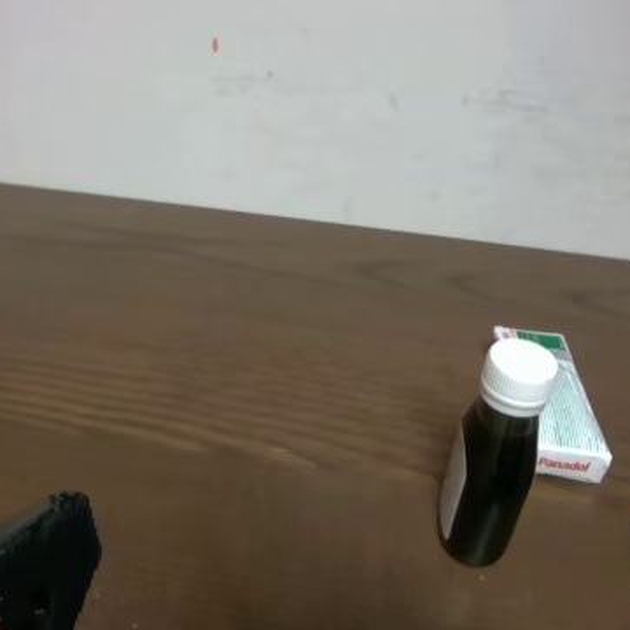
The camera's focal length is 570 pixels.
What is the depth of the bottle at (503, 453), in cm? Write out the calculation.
Physical size ≈ 3.6 cm
Opposite edges: (455, 440), (534, 462)
Apparent size = √((534 - 455)² + (462 - 440)²) = 82 px
Distance = focal length · physical size / apparent size = 570 · 3.6 / 82 = 25.0 cm
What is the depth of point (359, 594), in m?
0.260
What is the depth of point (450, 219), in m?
0.605
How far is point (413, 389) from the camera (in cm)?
39.3
